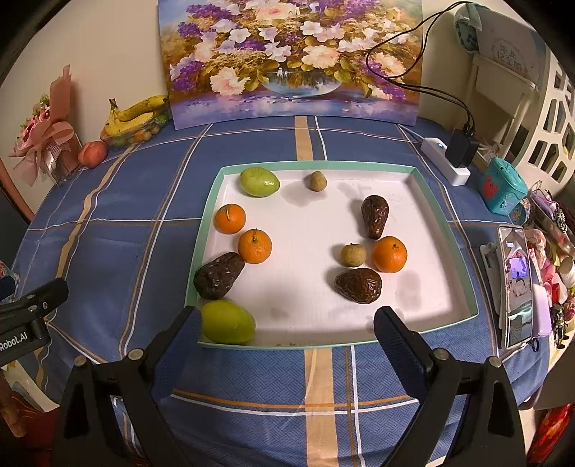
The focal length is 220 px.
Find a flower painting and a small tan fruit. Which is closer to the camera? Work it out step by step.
Flower painting: pixel (328, 78), depth ≈ 36.0 cm
Small tan fruit: pixel (354, 255), depth ≈ 21.3 cm
Comparison: 21.3 < 36.0
Closer: small tan fruit
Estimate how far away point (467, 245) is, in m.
0.236
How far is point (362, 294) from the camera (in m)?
0.185
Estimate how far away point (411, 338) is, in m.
0.074
